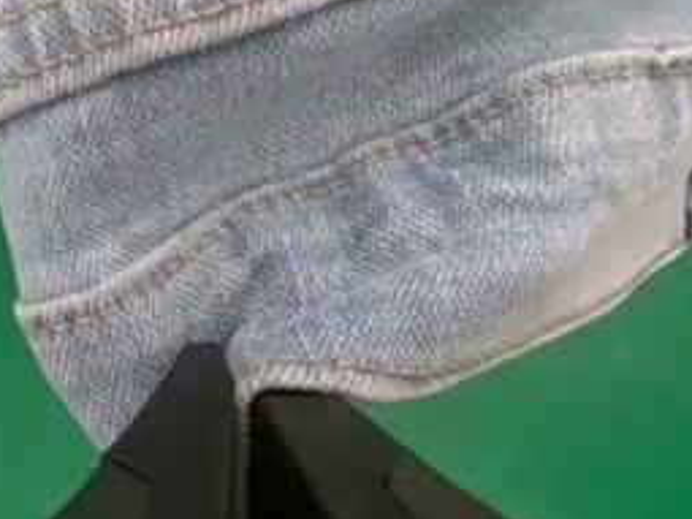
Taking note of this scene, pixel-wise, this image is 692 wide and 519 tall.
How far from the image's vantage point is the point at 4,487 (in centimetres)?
22.0

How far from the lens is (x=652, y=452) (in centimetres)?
29.7

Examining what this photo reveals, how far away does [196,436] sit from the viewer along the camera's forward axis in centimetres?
7.6

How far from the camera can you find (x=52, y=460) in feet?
0.736

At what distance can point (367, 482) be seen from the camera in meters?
0.072

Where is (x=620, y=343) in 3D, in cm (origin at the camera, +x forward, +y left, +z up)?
(28.8, -7.9, -2.5)

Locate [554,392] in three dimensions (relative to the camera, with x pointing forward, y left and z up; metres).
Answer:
(0.281, -0.059, -0.039)

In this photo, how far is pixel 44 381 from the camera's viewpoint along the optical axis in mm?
222

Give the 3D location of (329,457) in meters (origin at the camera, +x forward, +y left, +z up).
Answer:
(0.077, 0.002, -0.017)

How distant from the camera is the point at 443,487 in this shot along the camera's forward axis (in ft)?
0.235

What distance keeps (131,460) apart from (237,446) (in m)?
0.017

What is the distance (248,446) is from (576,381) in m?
0.206

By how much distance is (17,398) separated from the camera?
0.722 ft

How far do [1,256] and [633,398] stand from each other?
0.635 feet

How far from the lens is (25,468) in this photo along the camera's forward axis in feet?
0.728
